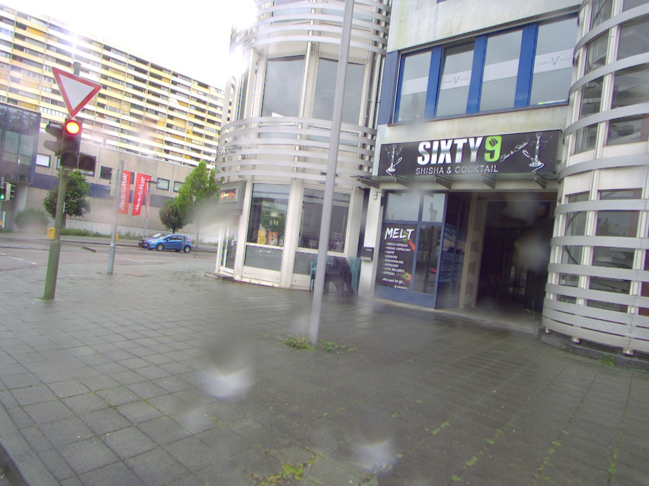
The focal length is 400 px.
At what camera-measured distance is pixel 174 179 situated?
2271 inches

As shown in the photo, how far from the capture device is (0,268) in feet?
35.2

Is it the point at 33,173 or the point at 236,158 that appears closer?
the point at 236,158

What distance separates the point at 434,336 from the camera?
7.11 m

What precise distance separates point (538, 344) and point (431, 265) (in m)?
3.94

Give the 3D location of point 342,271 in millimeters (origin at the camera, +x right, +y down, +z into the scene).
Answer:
(510, 796, 11318)

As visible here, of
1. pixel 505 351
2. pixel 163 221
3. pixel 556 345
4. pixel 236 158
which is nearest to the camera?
pixel 505 351

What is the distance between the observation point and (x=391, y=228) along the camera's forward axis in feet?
38.2

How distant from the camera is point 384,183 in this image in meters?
11.7

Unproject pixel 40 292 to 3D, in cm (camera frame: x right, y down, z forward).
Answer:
(-560, 93, 776)

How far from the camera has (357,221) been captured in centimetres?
1270

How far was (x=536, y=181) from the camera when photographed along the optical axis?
362 inches

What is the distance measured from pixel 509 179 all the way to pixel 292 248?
6.31 m

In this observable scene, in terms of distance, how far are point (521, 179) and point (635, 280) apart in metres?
3.70

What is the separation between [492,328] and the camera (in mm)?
8715

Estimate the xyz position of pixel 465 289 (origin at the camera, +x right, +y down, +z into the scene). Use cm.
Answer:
(417, 134, 1190)

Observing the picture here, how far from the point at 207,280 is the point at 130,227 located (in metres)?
40.7

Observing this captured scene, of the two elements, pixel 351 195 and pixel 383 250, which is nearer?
pixel 383 250

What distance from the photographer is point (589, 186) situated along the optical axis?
6.99 m

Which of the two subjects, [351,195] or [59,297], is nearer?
[59,297]

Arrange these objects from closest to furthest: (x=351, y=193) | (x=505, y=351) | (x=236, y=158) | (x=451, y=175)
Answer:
(x=505, y=351), (x=451, y=175), (x=351, y=193), (x=236, y=158)

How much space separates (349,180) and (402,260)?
290cm

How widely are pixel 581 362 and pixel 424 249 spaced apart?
4984mm
